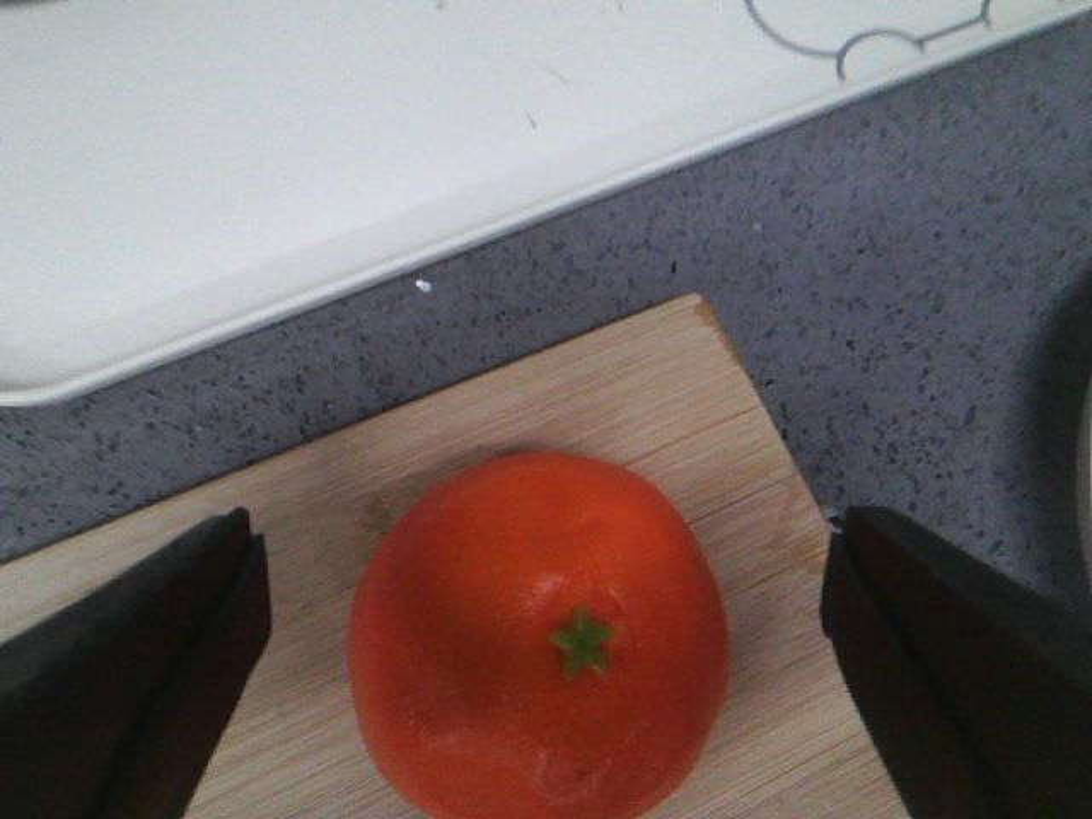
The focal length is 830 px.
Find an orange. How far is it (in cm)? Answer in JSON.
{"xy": [540, 627], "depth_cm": 14.1}
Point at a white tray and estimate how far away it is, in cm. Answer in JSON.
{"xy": [222, 166], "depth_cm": 22.8}
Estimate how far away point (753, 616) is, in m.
0.192
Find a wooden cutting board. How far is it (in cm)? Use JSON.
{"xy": [650, 393], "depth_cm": 20.4}
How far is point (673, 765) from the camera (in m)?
0.144
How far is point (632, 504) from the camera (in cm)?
15.9
